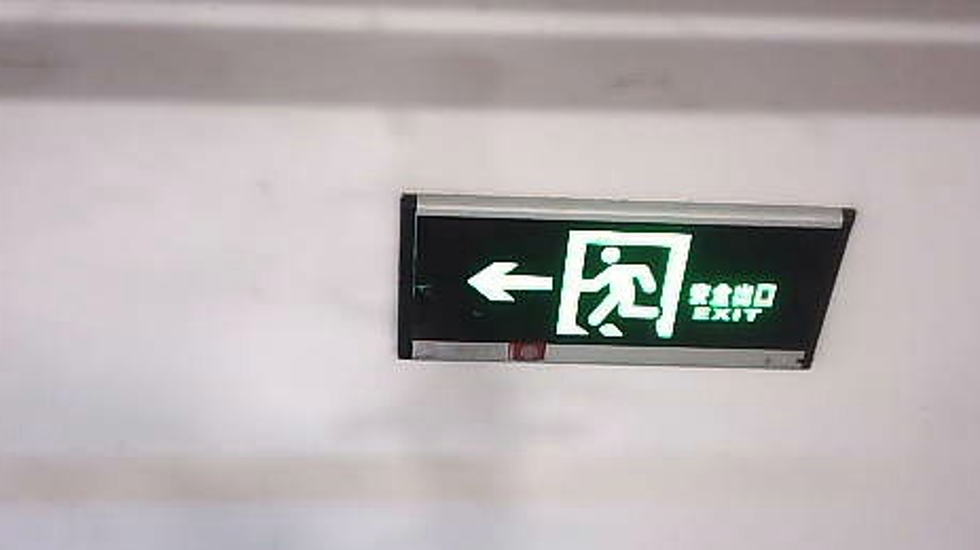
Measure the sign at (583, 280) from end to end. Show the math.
Real size ≈ 36.4 cm
Edge pixels: (401, 276), (833, 286)
Size in the image = sqrt((833 - 401)^2 + (286 - 276)^2) = 432 px
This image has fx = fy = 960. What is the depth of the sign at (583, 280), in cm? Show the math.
Depth = focal length * real size / size in the image = 960 * 36.4 / 432 = 80.9 cm
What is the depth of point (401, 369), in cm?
85.2
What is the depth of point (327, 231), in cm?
76.8
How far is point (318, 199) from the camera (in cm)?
75.1
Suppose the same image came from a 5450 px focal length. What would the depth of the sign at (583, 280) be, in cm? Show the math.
Depth = focal length * real size / size in the image = 5450 * 36.4 / 432 = 459.2 cm
